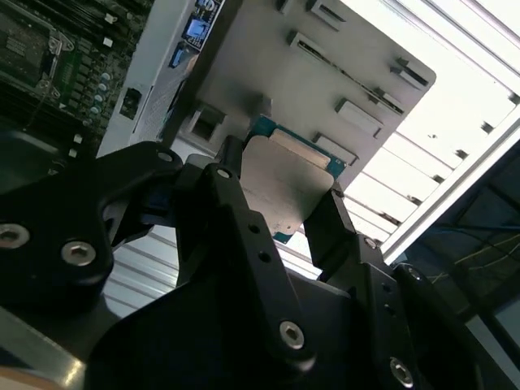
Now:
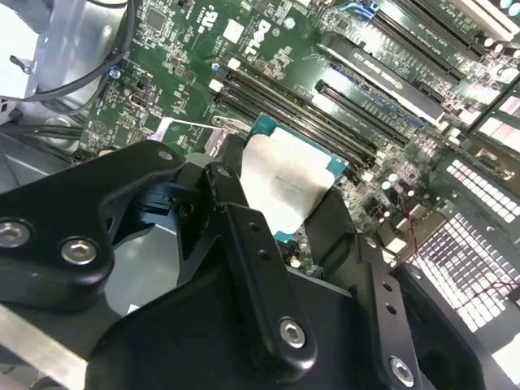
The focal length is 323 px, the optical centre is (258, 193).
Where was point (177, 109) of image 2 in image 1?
out of view
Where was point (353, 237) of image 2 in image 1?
on the gripper
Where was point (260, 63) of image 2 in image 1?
out of view
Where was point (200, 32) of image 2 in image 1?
out of view
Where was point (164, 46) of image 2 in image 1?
out of view
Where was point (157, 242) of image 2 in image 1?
out of view
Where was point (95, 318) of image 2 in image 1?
on the gripper
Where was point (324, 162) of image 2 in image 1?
moved
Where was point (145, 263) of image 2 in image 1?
out of view
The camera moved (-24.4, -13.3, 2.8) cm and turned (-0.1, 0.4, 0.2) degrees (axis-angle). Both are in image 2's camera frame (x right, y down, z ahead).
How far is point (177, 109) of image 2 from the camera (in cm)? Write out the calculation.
In image 1: out of view, so can't triangulate
Depth by eye ≈ 26.9 cm
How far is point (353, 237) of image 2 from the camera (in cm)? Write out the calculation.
In image 1: it moves with the camera, so can't triangulate
Depth by eye ≈ 12.1 cm
